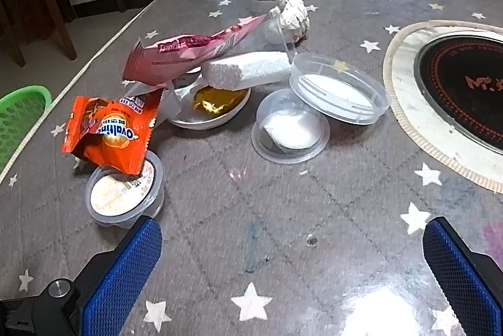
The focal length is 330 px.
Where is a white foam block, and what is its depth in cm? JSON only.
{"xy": [247, 69], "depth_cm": 24.9}
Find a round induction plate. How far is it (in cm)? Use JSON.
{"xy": [500, 103], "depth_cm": 30.3}
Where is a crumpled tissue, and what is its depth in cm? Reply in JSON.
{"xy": [293, 13], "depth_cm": 36.0}
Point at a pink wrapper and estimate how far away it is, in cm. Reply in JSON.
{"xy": [189, 45], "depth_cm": 24.3}
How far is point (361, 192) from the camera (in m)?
0.241
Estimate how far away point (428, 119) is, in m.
0.292
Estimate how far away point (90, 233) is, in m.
0.223
